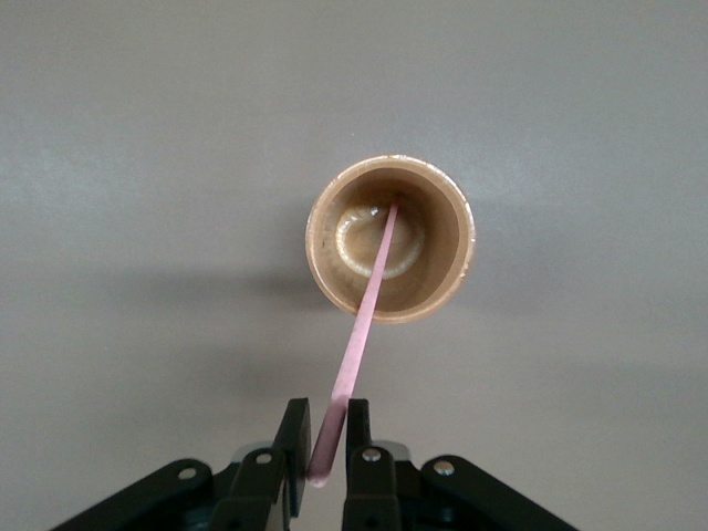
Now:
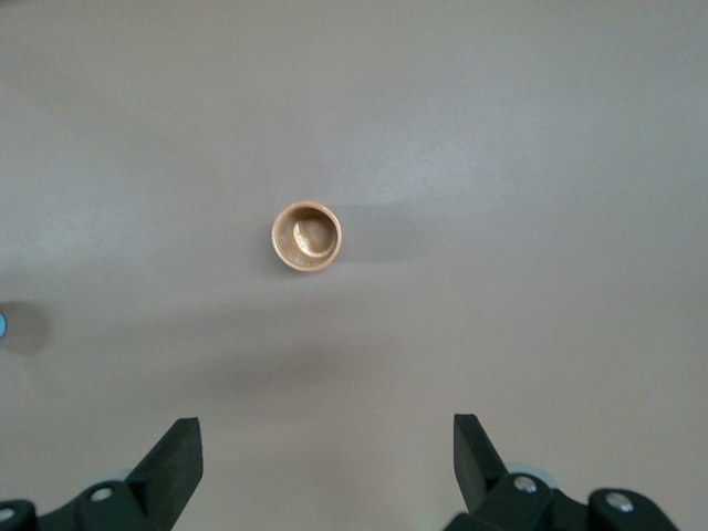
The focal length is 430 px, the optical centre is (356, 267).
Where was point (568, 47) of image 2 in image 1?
out of view
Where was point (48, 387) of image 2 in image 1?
out of view
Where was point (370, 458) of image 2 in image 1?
out of view
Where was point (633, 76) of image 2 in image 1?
out of view
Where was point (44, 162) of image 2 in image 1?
out of view
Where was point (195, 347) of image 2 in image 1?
[57, 394]
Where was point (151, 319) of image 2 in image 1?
out of view
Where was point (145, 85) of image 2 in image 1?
out of view
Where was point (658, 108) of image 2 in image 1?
out of view
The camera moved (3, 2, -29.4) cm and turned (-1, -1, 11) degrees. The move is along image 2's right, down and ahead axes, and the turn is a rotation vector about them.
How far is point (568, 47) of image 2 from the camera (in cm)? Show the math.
Match in image 1: out of view, so can't triangulate
Depth ≈ 59.0 cm
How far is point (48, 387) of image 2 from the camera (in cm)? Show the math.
Match in image 1: out of view, so can't triangulate
Depth ≈ 65.3 cm
